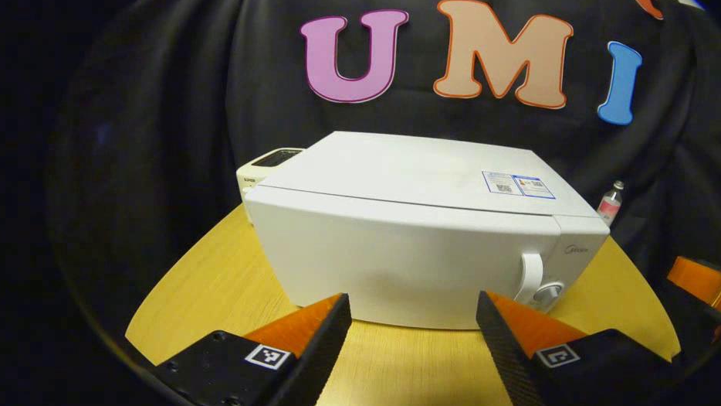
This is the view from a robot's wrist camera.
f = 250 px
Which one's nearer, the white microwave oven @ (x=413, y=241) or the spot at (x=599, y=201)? the white microwave oven @ (x=413, y=241)
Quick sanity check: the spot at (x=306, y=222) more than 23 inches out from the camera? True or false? false
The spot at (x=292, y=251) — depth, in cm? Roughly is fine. approx. 27 centimetres
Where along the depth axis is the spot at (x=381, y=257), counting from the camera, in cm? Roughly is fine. approx. 24 centimetres
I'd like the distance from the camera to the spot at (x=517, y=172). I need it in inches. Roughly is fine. approx. 11 inches
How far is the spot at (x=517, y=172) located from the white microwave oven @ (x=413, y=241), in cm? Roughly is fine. approx. 19 centimetres
